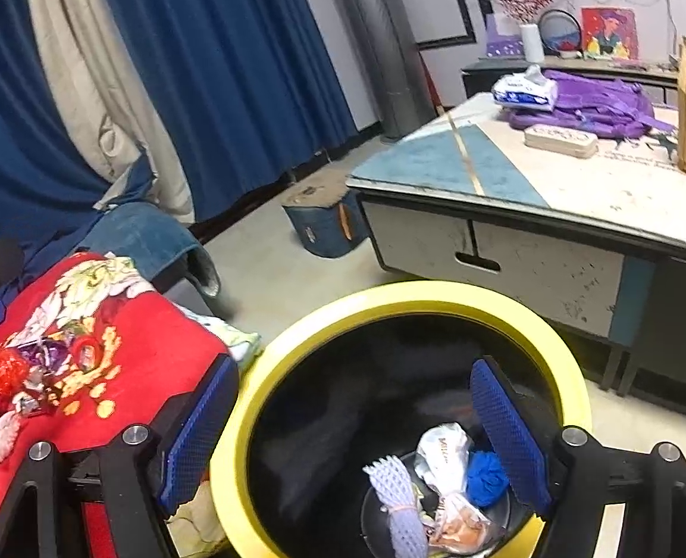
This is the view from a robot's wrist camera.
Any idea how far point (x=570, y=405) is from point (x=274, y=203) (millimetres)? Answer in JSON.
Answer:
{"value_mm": 2021}
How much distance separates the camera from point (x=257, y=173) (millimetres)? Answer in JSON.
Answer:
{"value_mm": 2002}
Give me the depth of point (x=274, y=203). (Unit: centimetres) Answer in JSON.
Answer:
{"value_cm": 206.5}
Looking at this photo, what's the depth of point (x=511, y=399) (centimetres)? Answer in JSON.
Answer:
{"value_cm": 8.9}
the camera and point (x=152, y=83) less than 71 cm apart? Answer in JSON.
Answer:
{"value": false}
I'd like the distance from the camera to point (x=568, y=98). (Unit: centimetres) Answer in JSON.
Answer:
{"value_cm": 67.5}
